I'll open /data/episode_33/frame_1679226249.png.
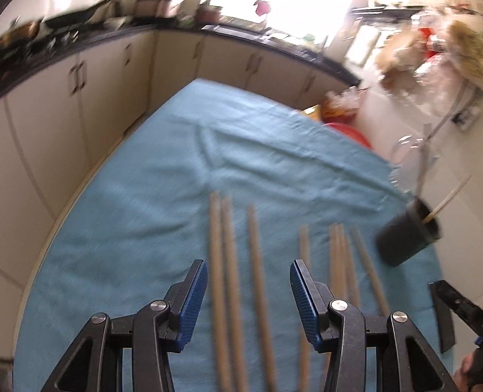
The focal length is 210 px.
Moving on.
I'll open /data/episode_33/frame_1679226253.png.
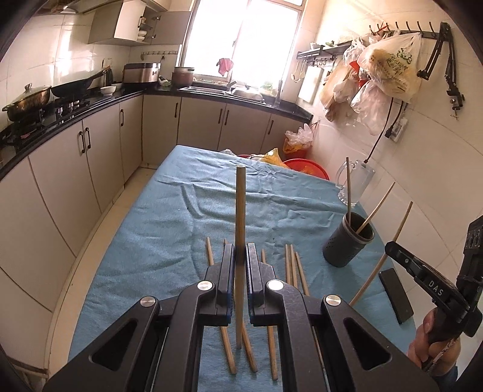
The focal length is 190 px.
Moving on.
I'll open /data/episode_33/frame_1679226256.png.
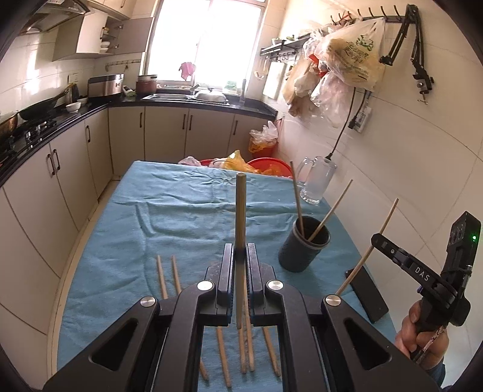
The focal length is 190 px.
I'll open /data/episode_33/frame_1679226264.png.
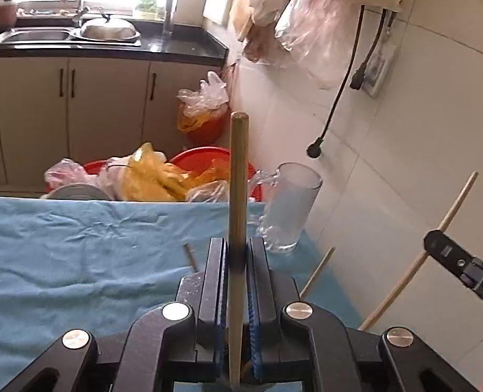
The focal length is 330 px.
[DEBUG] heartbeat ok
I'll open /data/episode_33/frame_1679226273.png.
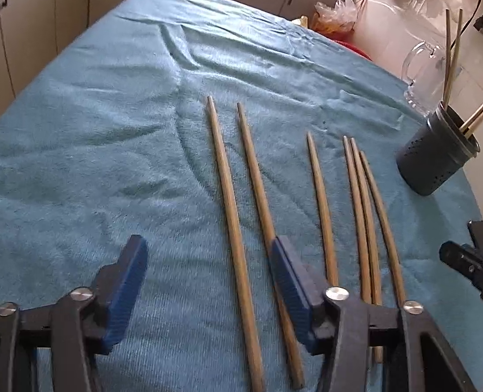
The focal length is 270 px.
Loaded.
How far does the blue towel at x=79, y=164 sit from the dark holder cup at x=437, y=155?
Close to 359mm.
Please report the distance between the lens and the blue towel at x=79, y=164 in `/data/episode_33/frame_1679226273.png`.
It's about 161mm away.
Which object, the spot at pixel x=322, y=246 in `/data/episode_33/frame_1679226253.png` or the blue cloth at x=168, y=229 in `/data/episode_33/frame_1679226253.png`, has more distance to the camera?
The spot at pixel x=322, y=246 in `/data/episode_33/frame_1679226253.png` is the farther one.
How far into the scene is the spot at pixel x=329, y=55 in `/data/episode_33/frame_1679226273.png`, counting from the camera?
444mm.
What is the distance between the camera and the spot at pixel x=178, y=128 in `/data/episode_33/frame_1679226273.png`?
Close to 211mm.
